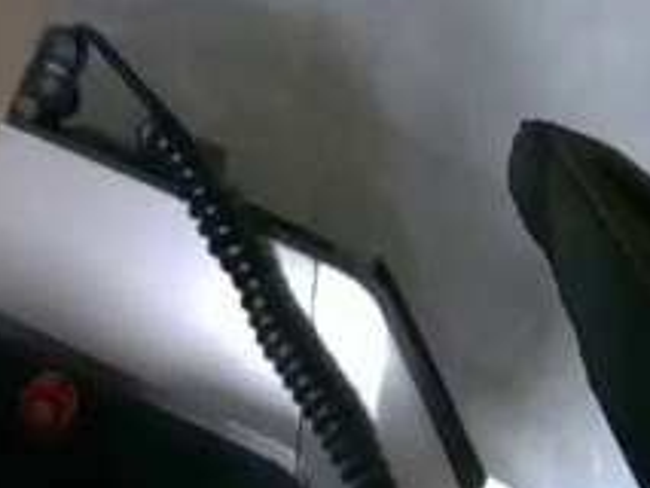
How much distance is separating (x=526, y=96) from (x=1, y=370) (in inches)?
14.76

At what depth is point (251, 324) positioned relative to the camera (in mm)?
441

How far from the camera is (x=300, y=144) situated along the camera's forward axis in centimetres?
67.5

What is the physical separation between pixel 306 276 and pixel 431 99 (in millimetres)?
252

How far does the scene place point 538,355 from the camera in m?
0.700

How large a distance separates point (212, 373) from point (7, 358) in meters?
0.098

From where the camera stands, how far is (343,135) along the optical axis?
673 millimetres

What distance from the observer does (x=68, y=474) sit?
472 mm

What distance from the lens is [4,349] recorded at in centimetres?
46.1

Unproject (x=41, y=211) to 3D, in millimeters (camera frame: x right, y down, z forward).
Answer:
(-128, -14, 443)

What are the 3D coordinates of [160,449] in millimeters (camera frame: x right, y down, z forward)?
(-77, 96, 470)

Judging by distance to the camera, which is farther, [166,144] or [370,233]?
[370,233]

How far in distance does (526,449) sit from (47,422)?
0.357m

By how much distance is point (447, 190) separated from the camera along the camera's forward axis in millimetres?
680

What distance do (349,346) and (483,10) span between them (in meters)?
0.289

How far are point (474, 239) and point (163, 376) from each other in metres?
0.286

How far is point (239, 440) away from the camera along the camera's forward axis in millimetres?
467

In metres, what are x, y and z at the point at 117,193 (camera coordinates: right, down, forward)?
(-0.091, -0.022, 0.437)

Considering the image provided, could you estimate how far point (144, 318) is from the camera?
453 millimetres
